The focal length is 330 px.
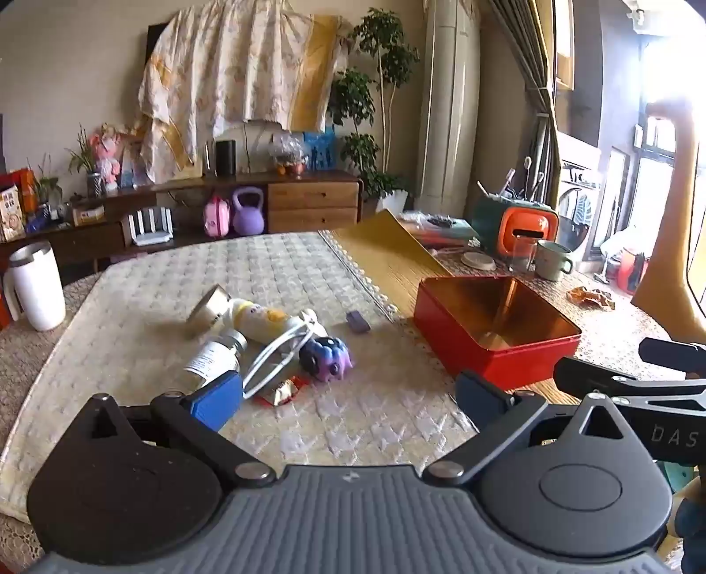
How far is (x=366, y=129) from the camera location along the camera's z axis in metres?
1.809

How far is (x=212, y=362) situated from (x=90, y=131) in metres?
2.119

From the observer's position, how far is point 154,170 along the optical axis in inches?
62.21

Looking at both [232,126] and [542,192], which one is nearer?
[542,192]

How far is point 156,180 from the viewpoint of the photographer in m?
1.618

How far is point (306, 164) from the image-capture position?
178.2 centimetres

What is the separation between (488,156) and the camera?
1.753 meters

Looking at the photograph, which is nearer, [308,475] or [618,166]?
[308,475]

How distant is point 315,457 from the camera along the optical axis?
268mm

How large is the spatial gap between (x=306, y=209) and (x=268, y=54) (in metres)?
0.960

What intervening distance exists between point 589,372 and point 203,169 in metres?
2.052

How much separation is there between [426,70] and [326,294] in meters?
1.764

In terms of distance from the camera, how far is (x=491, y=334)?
49.3 cm

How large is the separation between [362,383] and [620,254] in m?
2.861

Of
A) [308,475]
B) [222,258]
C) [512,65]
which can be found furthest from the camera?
[512,65]

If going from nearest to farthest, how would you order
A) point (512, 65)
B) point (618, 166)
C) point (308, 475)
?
point (308, 475) → point (512, 65) → point (618, 166)

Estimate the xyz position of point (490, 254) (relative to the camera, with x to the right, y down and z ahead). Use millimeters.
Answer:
(342, -96, 749)

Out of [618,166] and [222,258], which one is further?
[618,166]

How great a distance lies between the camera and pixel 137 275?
0.565 meters

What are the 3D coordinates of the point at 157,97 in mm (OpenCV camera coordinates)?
(-1052, -1075, 1346)

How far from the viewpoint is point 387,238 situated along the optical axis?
30.24 inches

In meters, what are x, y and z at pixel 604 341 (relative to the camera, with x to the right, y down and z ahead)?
(0.446, 0.084, 0.448)

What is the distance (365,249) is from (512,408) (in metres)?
0.669
